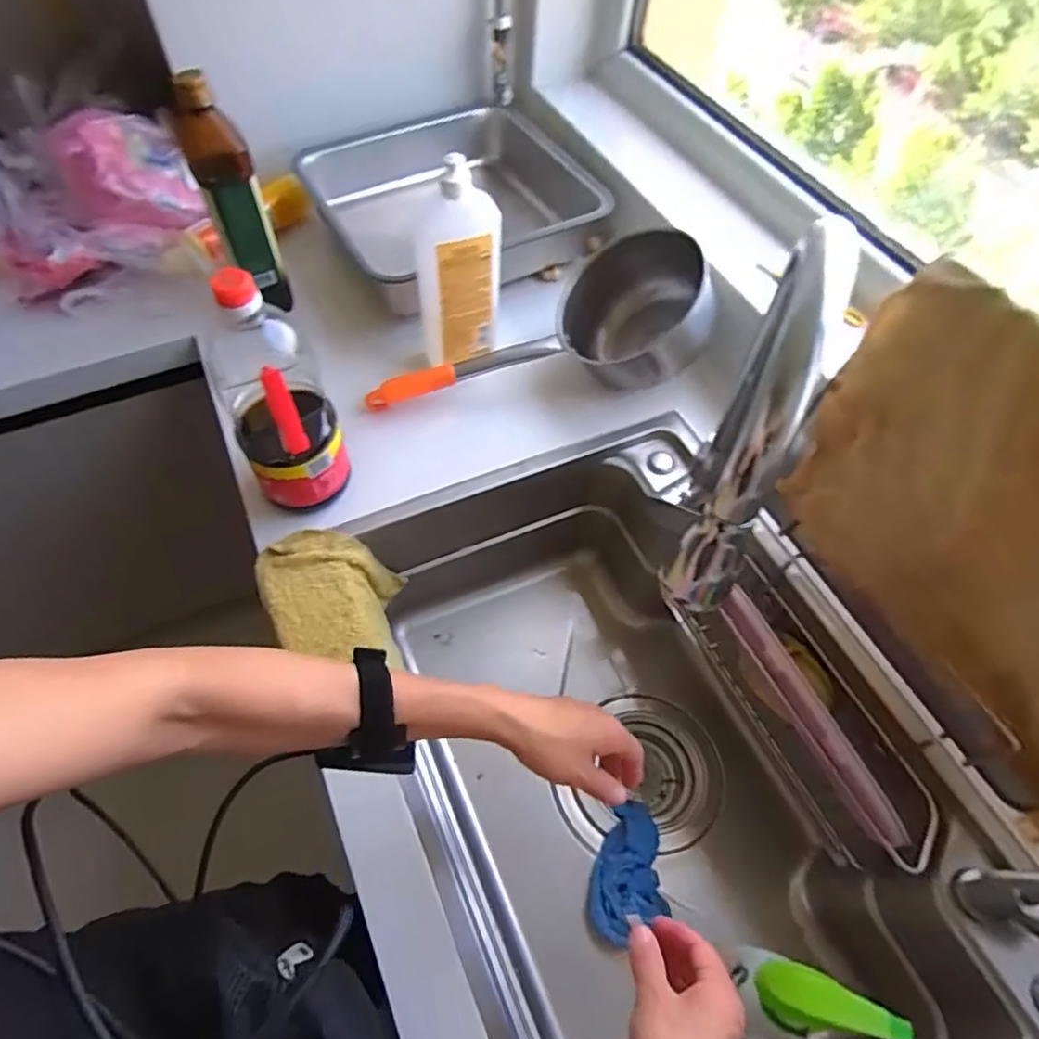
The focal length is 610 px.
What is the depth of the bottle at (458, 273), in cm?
69.7
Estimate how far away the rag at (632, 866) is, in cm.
68.2
